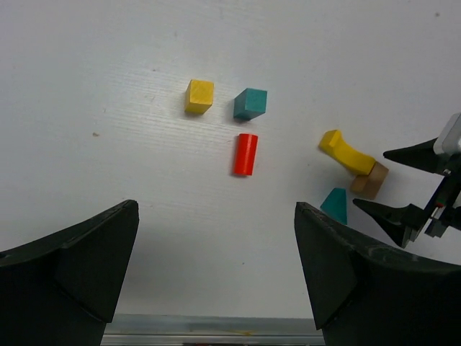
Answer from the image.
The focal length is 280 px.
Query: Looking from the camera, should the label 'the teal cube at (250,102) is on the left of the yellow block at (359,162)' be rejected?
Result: no
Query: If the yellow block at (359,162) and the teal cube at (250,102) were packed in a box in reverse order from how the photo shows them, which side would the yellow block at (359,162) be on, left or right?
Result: left
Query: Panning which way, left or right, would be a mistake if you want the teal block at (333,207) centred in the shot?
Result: left
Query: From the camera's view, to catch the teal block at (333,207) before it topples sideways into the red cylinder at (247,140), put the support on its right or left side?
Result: left
